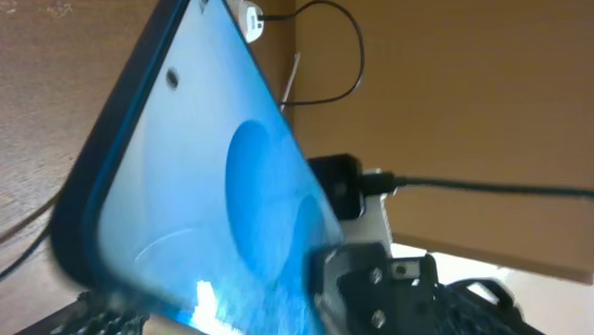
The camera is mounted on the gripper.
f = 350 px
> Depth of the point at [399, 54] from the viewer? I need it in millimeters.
I'd estimate 769 millimeters.
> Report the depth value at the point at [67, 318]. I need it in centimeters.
It's about 7 centimeters away.
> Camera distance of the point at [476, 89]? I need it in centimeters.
Approximately 75 centimeters.
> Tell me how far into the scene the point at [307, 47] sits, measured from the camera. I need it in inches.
It's roughly 33 inches from the lens.
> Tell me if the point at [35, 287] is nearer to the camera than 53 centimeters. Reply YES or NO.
YES
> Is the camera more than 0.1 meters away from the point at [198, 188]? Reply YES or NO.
NO
